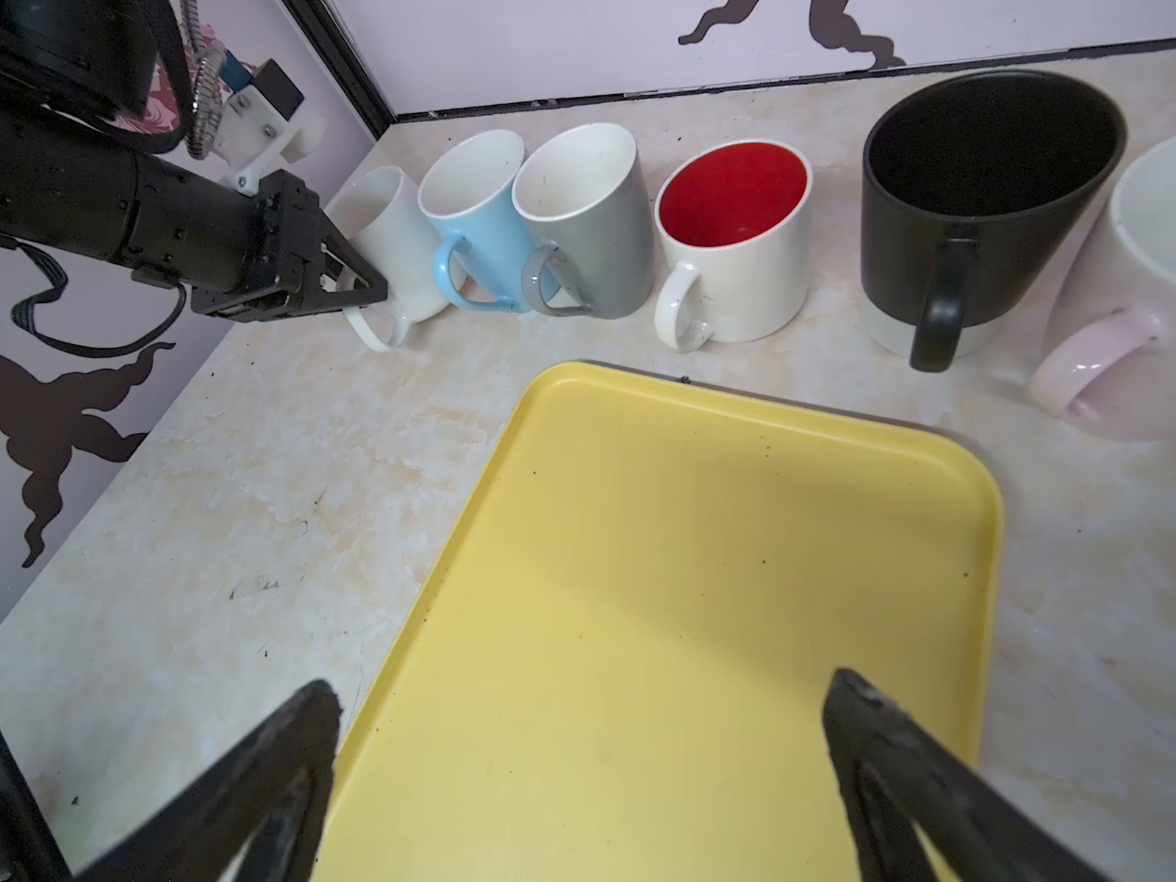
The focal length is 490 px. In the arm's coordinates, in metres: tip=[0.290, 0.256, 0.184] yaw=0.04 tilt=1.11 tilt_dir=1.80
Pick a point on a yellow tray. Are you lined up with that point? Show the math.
Yellow tray: at (655, 533)
Spot straight below the gripper: (704, 750)
Error right in the image ≈ -0.012 m
Error up in the image ≈ 0.098 m
Image right, in the arm's axes = (cos(yaw), sin(yaw)) = (cos(0.04), sin(0.04)) = (0.999, 0.040)
Image up, in the arm's axes = (-sin(yaw), cos(yaw)) = (-0.040, 0.999)
Move = error right × image right + error up × image up = -0.012 × (0.999, 0.040) + 0.098 × (-0.040, 0.999) = (-0.016, 0.097) m
Target = tip + move = (0.290, 0.256) + (-0.016, 0.097) = (0.274, 0.353) m
Length of the move = √((-0.016)² + 0.097²) = 0.098 m
Lined up (within 0.02 m)? 0.098 ≥ 0.02, so no
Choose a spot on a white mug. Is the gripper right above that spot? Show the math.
White mug: at (381, 223)
Spot straight below the gripper: (704, 750)
Error right in the image ≈ -0.170 m
Error up in the image ≈ 0.302 m
Image right, in the arm's axes = (cos(yaw), sin(yaw)) = (cos(0.04), sin(0.04)) = (0.999, 0.040)
Image up, in the arm's axes = (-sin(yaw), cos(yaw)) = (-0.040, 0.999)
Move = error right × image right + error up × image up = -0.170 × (0.999, 0.040) + 0.302 × (-0.040, 0.999) = (-0.182, 0.295) m
Target = tip + move = (0.290, 0.256) + (-0.182, 0.295) = (0.108, 0.551) m
Length of the move = √((-0.182)² + 0.295²) = 0.347 m
Lined up (within 0.02 m)? 0.347 ≥ 0.02, so no
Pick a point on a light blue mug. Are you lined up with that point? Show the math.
Light blue mug: at (473, 223)
Spot straight below the gripper: (704, 750)
Error right in the image ≈ -0.093 m
Error up in the image ≈ 0.271 m
Image right, in the arm's axes = (cos(yaw), sin(yaw)) = (cos(0.04), sin(0.04)) = (0.999, 0.040)
Image up, in the arm's axes = (-sin(yaw), cos(yaw)) = (-0.040, 0.999)
Move = error right × image right + error up × image up = -0.093 × (0.999, 0.040) + 0.271 × (-0.040, 0.999) = (-0.104, 0.267) m
Target = tip + move = (0.290, 0.256) + (-0.104, 0.267) = (0.186, 0.523) m
Length of the move = √((-0.104)² + 0.267²) = 0.287 m
Lined up (within 0.02 m)? 0.287 ≥ 0.02, so no
